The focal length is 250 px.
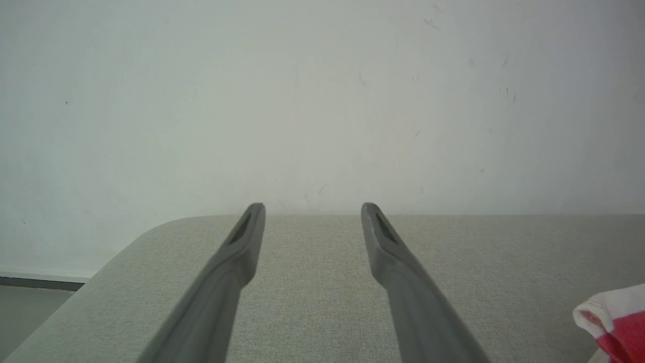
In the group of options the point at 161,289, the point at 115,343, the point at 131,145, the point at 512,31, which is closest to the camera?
the point at 115,343

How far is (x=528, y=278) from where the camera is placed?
0.827ft

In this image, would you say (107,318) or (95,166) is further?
(95,166)

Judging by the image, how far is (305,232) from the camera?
376 millimetres

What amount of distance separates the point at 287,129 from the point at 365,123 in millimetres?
162

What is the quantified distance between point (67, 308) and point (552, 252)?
0.59 meters

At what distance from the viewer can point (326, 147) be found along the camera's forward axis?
53.8 cm

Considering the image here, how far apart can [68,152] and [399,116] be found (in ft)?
2.45

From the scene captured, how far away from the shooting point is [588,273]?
0.812 feet

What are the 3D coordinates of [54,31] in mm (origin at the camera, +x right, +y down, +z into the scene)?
(-518, -278, 442)

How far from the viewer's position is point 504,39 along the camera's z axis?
44.3cm

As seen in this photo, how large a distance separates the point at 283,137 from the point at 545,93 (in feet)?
1.78

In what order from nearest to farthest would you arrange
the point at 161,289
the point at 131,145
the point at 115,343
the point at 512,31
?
the point at 115,343
the point at 161,289
the point at 512,31
the point at 131,145

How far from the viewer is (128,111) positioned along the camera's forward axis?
508mm

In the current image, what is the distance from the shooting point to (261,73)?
47.6cm

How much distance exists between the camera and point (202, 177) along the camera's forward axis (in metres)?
0.58

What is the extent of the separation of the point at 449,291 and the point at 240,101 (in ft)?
1.54

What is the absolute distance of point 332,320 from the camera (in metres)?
0.23

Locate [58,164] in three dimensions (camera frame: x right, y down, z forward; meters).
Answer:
(-0.627, -0.024, 0.559)

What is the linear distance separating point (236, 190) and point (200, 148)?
124 mm

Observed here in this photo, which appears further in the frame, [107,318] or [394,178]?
[394,178]

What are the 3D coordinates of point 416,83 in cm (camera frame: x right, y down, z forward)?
(18.5, -17.7, 47.9)

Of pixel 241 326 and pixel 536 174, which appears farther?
pixel 536 174
